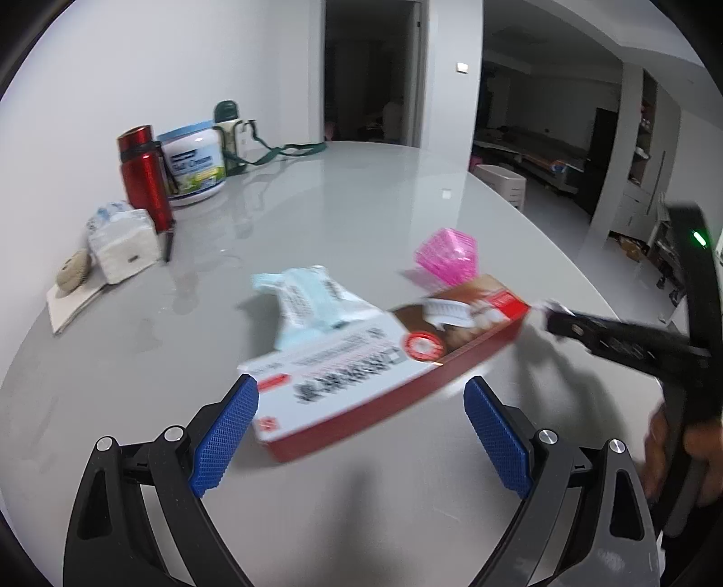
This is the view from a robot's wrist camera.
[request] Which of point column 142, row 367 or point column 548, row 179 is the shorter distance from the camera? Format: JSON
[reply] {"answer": "point column 142, row 367"}
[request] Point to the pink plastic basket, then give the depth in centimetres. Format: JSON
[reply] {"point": [448, 258], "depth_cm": 25.4}
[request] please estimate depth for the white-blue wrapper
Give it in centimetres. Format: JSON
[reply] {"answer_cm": 18.5}
